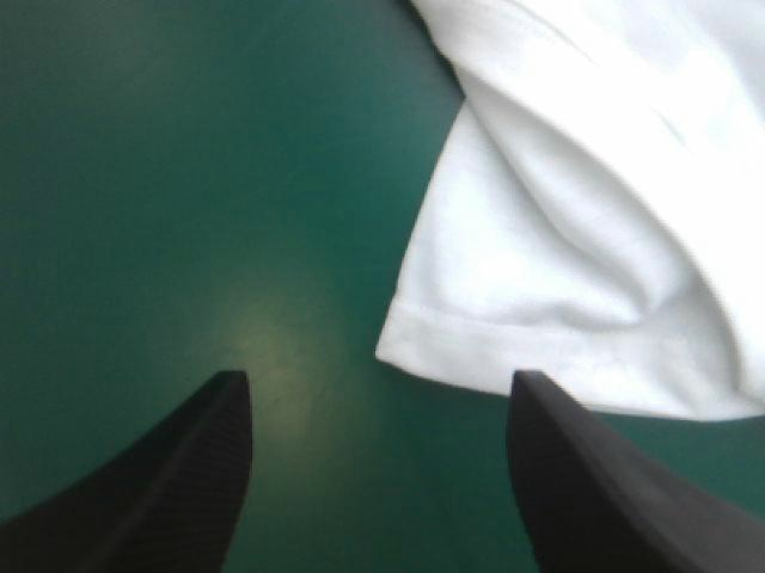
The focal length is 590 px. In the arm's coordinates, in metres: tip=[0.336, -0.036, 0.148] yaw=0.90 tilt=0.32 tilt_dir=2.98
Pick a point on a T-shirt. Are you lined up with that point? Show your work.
T-shirt: pixel (588, 241)
Where the gripper would land: (412, 346)
Offset right in the image ~ 0.049 m
Offset up in the image ~ 0.030 m
Image right, in the arm's axes = (cos(yaw), sin(yaw)) = (cos(0.90), sin(0.90)) = (0.622, 0.783)
Image up, in the arm's axes = (-sin(yaw), cos(yaw)) = (-0.783, 0.622)
Move = offset right * image right + offset up * image up = 0.049 * (0.622, 0.783) + 0.030 * (-0.783, 0.622) = (0.007, 0.057) m
Target = tip + move = (0.336, -0.036) + (0.007, 0.057) = (0.343, 0.021) m
Length of the move = sqrt(0.007**2 + 0.057**2) = 0.057 m
Lined up (within 0.02 m)? 0.057 >= 0.02, so no
